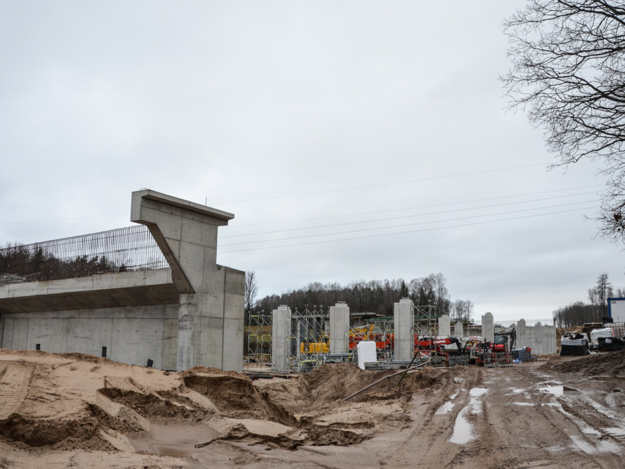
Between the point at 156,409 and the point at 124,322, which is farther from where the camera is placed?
the point at 124,322

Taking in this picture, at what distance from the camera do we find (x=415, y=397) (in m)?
16.0

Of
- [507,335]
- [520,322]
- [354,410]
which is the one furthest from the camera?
[520,322]

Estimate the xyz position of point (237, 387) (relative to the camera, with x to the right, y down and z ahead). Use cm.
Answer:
(-180, 366, 1240)

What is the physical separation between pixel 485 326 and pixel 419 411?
98.8ft

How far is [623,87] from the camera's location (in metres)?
11.4

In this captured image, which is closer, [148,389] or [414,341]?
[148,389]

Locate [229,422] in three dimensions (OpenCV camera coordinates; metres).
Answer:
(-1.62, 3.66, 10.09)

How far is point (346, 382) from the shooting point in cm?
2081

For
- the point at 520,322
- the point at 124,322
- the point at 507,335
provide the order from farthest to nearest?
1. the point at 520,322
2. the point at 507,335
3. the point at 124,322

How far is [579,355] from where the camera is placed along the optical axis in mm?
28456

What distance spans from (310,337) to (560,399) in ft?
124

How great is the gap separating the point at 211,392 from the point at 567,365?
16338mm

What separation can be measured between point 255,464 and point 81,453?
8.11 ft

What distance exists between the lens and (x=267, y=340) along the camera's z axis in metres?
51.8

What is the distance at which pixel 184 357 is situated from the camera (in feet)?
52.4

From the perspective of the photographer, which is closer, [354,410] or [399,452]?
[399,452]

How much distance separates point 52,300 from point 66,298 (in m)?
1.07

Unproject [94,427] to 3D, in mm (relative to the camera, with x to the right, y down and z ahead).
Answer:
(-3303, 2925, 7786)

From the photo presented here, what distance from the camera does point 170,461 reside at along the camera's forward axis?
7436 mm

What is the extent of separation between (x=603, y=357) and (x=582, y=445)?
1382 cm

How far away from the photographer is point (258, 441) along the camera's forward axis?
9.02m

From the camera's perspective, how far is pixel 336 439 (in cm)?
987
